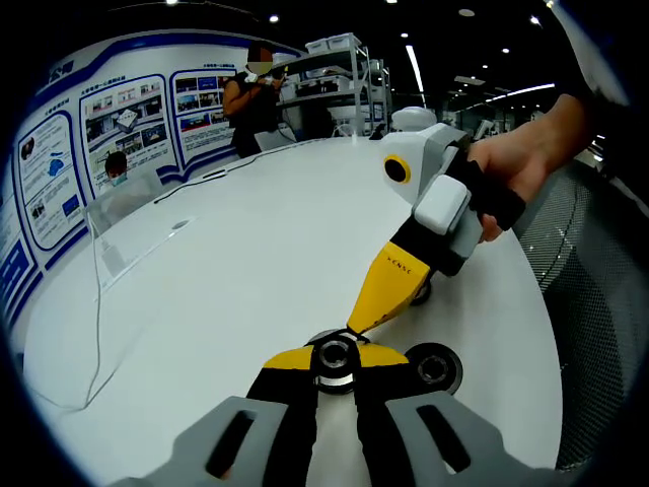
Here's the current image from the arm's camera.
> How far back from the lens is the metal wheel at pixel (335, 361) (meters)? Answer in JSON.
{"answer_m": 0.121}
> Which sits further from the lens, the spot at (416, 275) or the spot at (376, 232)? Answer in JSON.
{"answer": "spot at (376, 232)"}
> How far is the spot at (331, 269) from me, looking through this camera (meters)? Answer in JSON.
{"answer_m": 0.219}
> What's the spatial distance between the spot at (337, 201) and the metal wheel at pixel (335, 361) (meters)? Answer in JSON.
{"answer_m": 0.293}
> Which one's further back, the spot at (337, 201) or the spot at (361, 238)? Answer in JSON.
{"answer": "spot at (337, 201)"}
> Judging from the image, how far is the spot at (263, 309) from the spot at (302, 172) (meters)? Answer in JSON.
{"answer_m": 0.489}
> Based on this photo, what's the distance between the spot at (376, 232) and the spot at (416, 275) (meters)? Answer in JSON.
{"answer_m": 0.177}
> Depth of the spot at (302, 172) from the viewer (meters)? Answer in JSON.
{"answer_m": 0.585}
